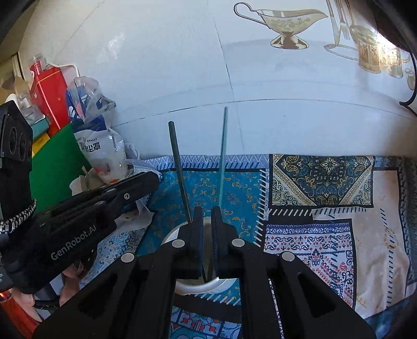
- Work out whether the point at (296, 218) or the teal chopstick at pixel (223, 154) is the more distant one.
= teal chopstick at pixel (223, 154)
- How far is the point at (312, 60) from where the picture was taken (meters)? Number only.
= 0.143
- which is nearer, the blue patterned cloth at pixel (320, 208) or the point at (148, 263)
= point at (148, 263)
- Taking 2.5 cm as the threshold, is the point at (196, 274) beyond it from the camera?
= yes
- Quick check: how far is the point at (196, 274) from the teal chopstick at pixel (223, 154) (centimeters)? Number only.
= 25.6
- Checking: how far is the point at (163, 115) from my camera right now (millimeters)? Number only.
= 294
